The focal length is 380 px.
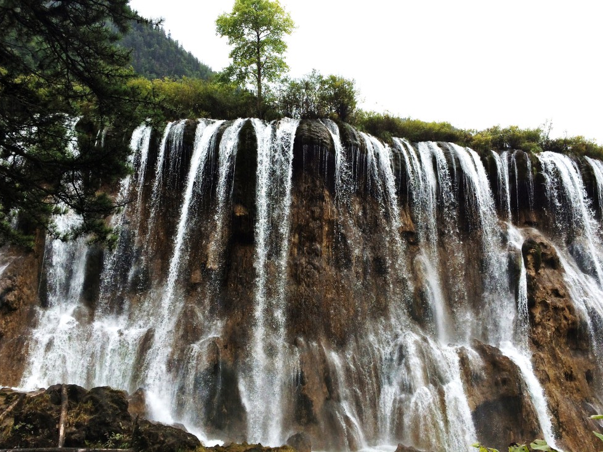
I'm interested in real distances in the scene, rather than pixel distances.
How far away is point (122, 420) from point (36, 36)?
661 cm

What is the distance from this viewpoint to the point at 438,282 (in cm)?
1405

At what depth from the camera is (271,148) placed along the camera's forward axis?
45.5 ft

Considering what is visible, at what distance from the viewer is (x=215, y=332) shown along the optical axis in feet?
38.8

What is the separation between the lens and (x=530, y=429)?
10092mm

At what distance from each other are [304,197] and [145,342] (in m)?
6.88

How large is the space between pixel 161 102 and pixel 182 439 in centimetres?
567

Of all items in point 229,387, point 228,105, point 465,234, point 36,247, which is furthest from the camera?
point 228,105

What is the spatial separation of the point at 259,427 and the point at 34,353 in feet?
21.9

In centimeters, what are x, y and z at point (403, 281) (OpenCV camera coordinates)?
(367, 200, 1363)

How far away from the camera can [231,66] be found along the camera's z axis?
66.9 feet

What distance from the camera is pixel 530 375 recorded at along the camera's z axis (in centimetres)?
1136

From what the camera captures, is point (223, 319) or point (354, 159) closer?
point (223, 319)

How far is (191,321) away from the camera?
11878 millimetres

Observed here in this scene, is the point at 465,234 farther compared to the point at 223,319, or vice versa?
the point at 465,234

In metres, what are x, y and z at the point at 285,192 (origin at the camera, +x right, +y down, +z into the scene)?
(-0.57, -1.20, 13.57)

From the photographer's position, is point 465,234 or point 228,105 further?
point 228,105

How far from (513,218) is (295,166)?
959cm

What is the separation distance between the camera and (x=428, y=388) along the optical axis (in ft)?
34.9

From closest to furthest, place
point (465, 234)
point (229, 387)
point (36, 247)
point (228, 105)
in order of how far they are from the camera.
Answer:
point (229, 387), point (36, 247), point (465, 234), point (228, 105)

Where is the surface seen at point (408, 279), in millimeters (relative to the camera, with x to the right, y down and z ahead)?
(3867, 1920, 13712)

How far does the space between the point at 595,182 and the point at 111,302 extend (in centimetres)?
1971

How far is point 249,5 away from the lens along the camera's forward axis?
1961 cm
